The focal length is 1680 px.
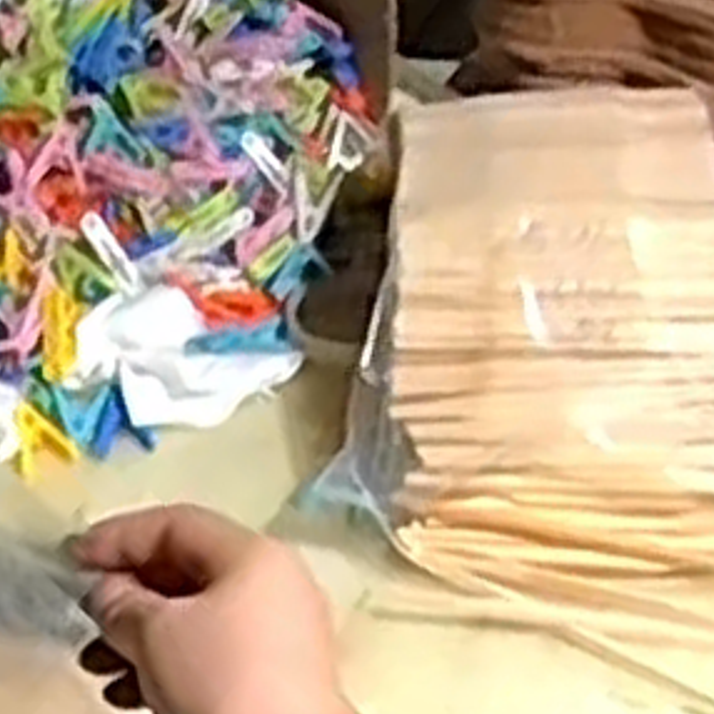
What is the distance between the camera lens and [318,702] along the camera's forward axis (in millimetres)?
467

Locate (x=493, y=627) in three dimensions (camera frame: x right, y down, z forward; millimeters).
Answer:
(67, 133, 823)

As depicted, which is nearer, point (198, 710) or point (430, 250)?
point (198, 710)

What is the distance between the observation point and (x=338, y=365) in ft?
3.247

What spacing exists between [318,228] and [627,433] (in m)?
0.346

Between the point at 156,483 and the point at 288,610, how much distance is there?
1.513 ft

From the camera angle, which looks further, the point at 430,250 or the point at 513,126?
the point at 513,126

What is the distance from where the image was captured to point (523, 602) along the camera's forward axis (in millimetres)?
831

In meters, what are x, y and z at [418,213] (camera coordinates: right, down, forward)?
(0.034, -0.079, 0.941)

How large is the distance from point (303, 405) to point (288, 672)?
20.09 inches

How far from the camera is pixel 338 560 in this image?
0.869m

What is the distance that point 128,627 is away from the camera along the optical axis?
1.684ft

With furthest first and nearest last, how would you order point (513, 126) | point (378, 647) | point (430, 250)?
point (513, 126) → point (430, 250) → point (378, 647)

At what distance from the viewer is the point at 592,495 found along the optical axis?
844 millimetres

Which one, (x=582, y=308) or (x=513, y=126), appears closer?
(x=582, y=308)

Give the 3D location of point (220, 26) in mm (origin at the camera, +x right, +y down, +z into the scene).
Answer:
(-95, -230, 1186)

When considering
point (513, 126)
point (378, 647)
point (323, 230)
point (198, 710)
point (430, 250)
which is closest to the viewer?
point (198, 710)

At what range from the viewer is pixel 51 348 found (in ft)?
3.258

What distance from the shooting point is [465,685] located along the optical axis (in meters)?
0.795

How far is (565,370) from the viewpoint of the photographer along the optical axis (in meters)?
0.855

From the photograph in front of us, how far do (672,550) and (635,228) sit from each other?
18.1cm

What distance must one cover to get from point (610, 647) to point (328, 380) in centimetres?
25.8

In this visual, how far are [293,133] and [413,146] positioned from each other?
0.562 feet
